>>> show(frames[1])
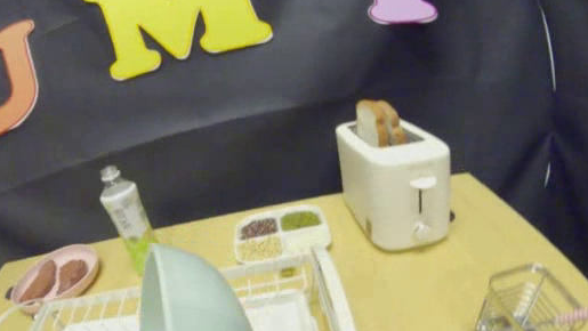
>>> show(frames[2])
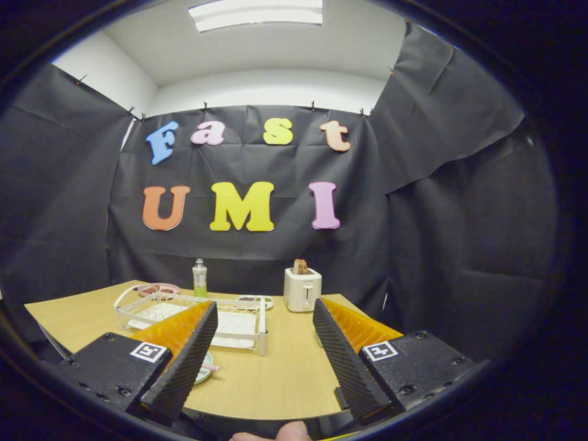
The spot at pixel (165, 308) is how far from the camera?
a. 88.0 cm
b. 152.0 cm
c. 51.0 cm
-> c
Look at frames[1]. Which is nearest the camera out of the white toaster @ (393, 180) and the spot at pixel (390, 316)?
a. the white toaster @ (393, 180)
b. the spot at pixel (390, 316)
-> b
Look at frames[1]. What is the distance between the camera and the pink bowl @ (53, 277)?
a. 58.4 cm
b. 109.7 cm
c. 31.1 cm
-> a
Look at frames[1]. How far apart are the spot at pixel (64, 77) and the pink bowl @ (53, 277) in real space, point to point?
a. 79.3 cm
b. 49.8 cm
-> b
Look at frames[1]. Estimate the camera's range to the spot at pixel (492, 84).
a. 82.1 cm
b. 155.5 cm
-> a
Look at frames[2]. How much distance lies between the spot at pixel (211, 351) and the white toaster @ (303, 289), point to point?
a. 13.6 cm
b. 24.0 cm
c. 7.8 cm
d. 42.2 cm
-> d
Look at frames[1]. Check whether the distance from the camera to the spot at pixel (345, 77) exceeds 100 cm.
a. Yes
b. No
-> b
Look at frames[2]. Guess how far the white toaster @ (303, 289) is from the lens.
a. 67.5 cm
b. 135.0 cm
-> a
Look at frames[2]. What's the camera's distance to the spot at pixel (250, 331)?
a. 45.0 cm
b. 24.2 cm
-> a
